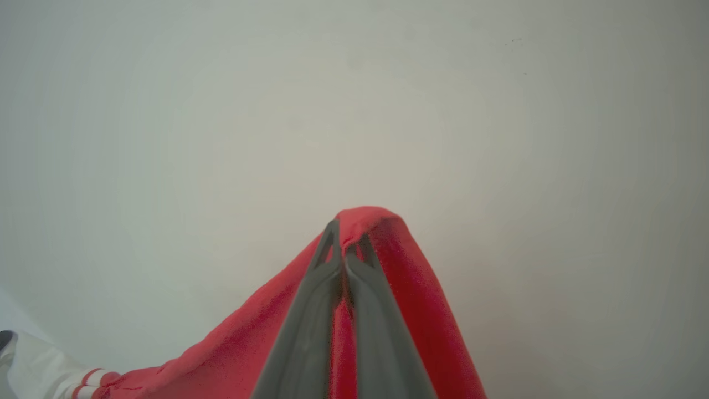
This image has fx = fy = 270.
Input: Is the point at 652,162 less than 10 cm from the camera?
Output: no
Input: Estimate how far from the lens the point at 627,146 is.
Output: 23.6 cm
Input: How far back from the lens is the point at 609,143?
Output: 24.2 cm
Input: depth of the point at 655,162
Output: 22.5 cm
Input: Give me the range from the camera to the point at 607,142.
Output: 24.2 cm
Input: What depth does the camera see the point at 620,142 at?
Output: 23.9 cm
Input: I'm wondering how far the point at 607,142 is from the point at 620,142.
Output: 0.9 cm
